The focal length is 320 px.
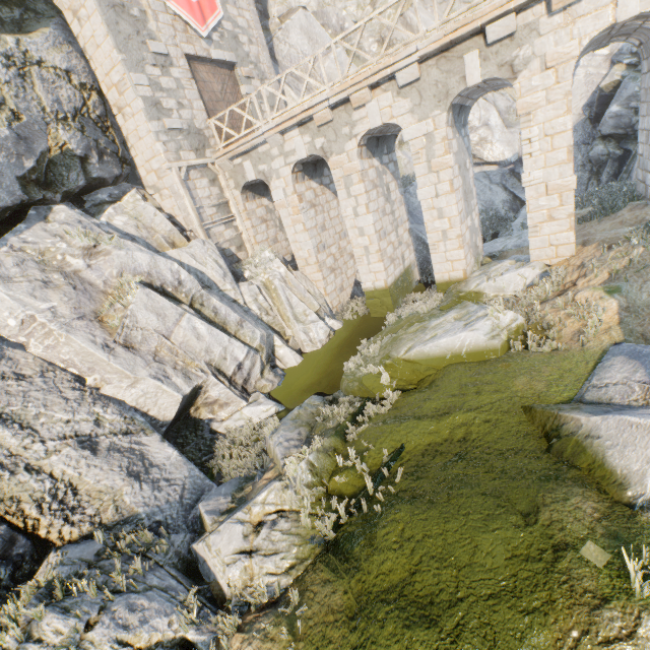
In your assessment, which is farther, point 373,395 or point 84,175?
point 84,175

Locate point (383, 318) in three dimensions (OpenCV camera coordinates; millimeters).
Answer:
(2485, -281, 13828)

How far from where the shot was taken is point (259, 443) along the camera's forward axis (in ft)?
29.7

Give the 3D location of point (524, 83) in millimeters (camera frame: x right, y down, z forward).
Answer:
(5167, -6245, 8414)

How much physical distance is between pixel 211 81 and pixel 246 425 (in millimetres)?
15073

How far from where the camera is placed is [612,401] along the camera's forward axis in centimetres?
522

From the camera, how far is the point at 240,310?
11.9 metres

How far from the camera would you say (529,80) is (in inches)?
328

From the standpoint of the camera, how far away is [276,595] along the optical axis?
4984 mm

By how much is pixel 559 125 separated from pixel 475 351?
6.47m

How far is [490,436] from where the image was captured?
5680 mm

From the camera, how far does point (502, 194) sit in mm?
20031

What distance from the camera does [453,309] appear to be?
10.1 meters

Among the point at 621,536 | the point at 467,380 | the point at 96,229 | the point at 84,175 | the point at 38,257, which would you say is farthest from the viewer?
the point at 84,175

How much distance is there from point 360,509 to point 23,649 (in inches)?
194

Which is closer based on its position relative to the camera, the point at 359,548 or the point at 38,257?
the point at 359,548

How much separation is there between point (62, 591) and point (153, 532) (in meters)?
1.97

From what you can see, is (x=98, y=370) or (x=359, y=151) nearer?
(x=98, y=370)

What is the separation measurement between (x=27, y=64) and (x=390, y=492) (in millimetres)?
15672

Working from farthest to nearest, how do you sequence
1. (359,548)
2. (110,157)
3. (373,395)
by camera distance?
1. (110,157)
2. (373,395)
3. (359,548)

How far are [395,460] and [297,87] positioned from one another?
22.1m

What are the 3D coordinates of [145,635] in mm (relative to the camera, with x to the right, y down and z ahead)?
(-2596, 4494, 4707)

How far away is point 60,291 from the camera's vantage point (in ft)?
28.4
